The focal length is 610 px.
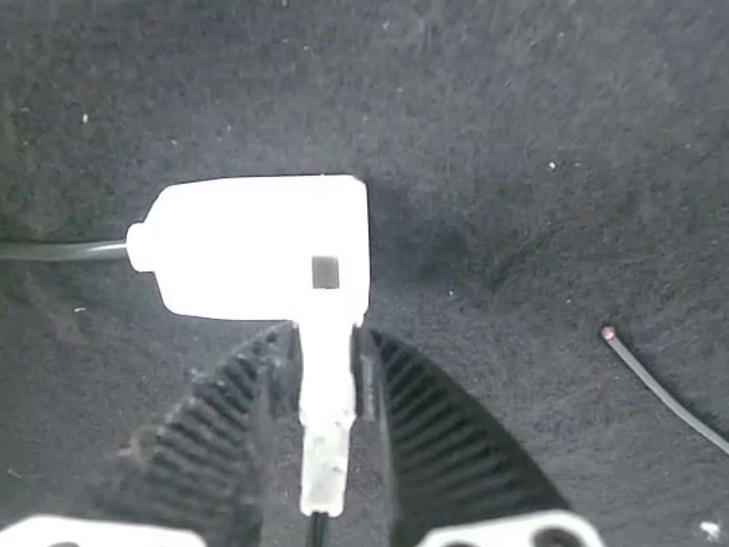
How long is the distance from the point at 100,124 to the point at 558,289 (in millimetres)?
114

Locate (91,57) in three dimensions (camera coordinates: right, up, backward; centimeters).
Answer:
(-5.6, 4.4, -12.5)

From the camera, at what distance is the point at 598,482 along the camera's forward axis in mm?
196

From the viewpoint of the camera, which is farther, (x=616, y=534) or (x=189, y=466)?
(x=616, y=534)

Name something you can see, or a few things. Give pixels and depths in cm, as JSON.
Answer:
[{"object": "plug", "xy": [326, 439], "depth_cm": 12.4}]

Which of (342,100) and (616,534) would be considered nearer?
(342,100)

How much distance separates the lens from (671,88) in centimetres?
12.0

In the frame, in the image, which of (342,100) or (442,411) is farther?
(342,100)

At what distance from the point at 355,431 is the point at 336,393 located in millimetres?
72

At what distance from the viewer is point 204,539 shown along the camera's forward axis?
0.079 meters

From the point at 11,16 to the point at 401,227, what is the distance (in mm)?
92

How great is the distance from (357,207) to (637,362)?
0.087 m

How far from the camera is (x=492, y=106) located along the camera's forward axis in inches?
4.92

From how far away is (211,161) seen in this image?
138mm

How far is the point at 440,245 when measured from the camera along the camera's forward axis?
0.147m

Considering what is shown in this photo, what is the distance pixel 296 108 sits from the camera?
129 mm

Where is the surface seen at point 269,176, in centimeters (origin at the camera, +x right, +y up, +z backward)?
(-2.2, 2.2, -14.0)

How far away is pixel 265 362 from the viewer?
116mm
